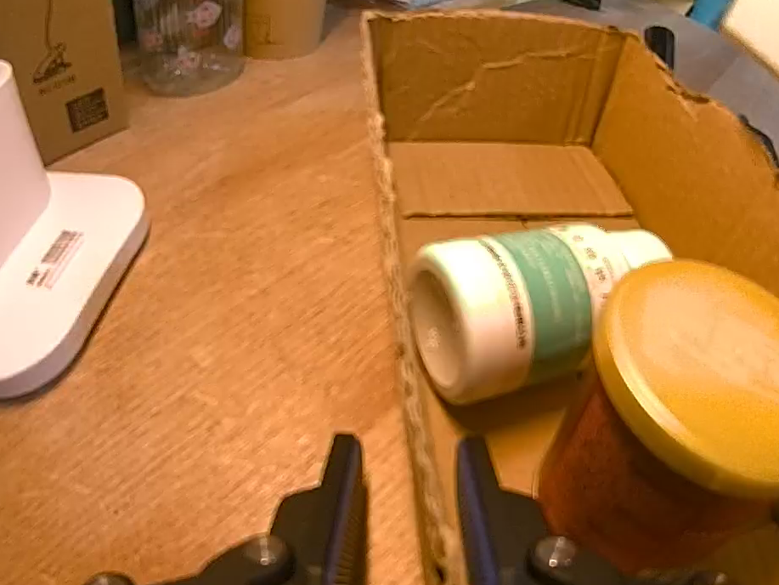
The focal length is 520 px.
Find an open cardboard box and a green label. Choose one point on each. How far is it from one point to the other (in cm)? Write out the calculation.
Open cardboard box: pixel (747, 181), depth: about 13.9 cm
Green label: pixel (559, 298), depth: about 12.2 cm
Difference in the image plane: about 8.5 cm
Depth difference = 13.9 - 12.2 = 1.7 cm
Distance = sqrt(difference in the image plane^2 + depth difference^2) = sqrt(8.5^2 + 1.7^2) = 8.7 cm
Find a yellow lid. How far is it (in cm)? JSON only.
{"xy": [717, 377], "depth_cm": 7.8}
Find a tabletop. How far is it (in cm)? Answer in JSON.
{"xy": [203, 300], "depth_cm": 16.5}
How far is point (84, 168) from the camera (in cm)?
20.8
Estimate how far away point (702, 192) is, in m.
0.163
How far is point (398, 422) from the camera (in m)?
0.144
